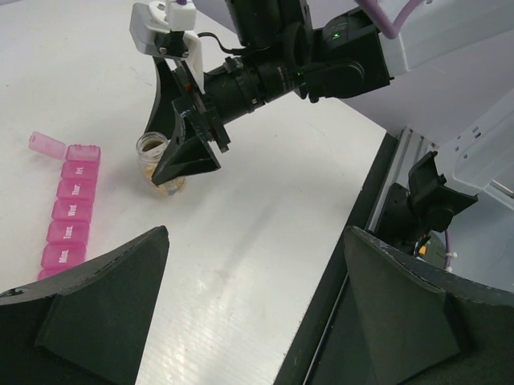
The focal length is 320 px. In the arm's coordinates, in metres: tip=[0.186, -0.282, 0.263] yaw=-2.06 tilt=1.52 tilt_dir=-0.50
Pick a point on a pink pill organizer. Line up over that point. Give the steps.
Pink pill organizer: at (72, 212)
Where the gripper would land: (187, 342)
Error right in the picture ≈ -0.151 m
Error up in the picture ≈ 0.122 m
Picture right, in the arm's axes = (cos(yaw), sin(yaw)) = (cos(-2.06), sin(-2.06)) = (-0.470, -0.883)
Picture up, in the arm's axes = (-sin(yaw), cos(yaw)) = (0.883, -0.470)
Move = error right * picture right + error up * picture up = -0.151 * (-0.470, -0.883) + 0.122 * (0.883, -0.470) = (0.179, 0.076) m
New position = tip + move = (0.186, -0.282) + (0.179, 0.076) = (0.365, -0.206) m
Distance to move = sqrt(0.179^2 + 0.076^2) = 0.194 m
Already lined up (within 0.02 m)? 0.194 >= 0.02, so no
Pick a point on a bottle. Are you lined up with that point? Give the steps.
Bottle: at (150, 146)
Where the gripper would land: (187, 342)
Error right in the picture ≈ -0.080 m
Error up in the picture ≈ 0.191 m
Picture right, in the arm's axes = (cos(yaw), sin(yaw)) = (cos(-2.06), sin(-2.06)) = (-0.470, -0.883)
Picture up, in the arm's axes = (-sin(yaw), cos(yaw)) = (0.883, -0.470)
Move = error right * picture right + error up * picture up = -0.080 * (-0.470, -0.883) + 0.191 * (0.883, -0.470) = (0.206, -0.019) m
New position = tip + move = (0.186, -0.282) + (0.206, -0.019) = (0.392, -0.301) m
Distance to move = sqrt(0.206^2 + (-0.019)^2) = 0.207 m
Lined up (within 0.02 m)? 0.207 >= 0.02, so no
